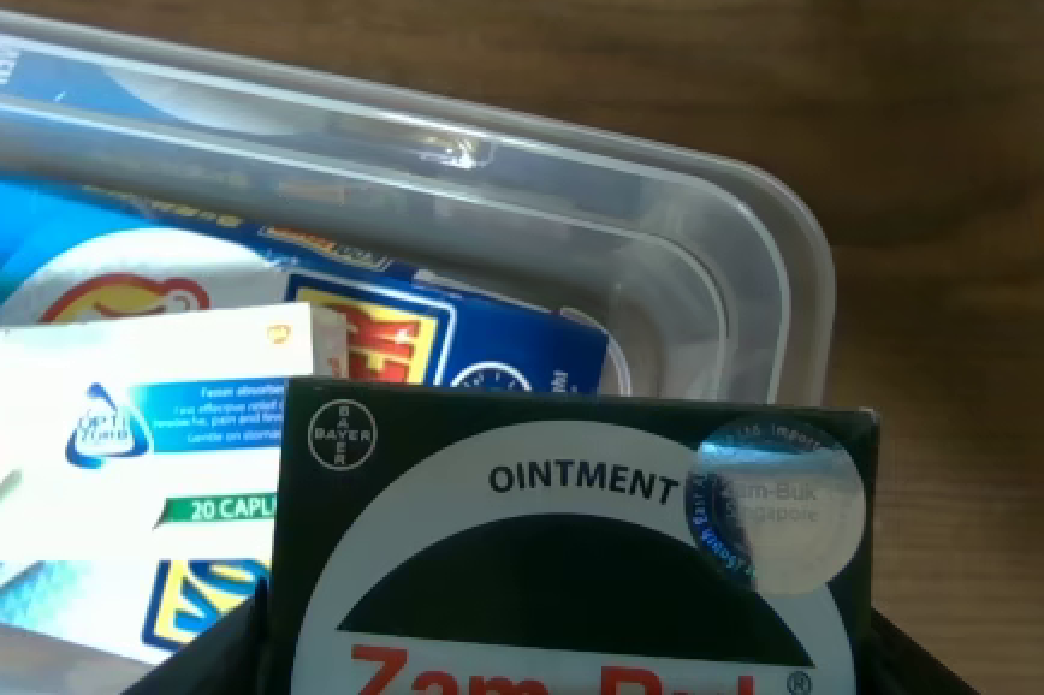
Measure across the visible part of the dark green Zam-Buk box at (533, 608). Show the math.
Physical size ~ 5.9 cm
Opposite edges: (274, 594), (864, 628)
Size in pixels = sqrt((864 - 274)**2 + (628 - 594)**2) = 591 px
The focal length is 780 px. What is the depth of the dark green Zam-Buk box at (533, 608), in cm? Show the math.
Depth = focal length * physical size / size in pixels = 780 * 5.9 / 591 = 7.8 cm
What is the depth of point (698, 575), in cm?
7.7
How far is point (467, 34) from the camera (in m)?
0.216
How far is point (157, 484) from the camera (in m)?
0.158
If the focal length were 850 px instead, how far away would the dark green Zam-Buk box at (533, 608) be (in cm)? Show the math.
Depth = focal length * physical size / size in pixels = 850 * 5.9 / 591 = 8.5 cm
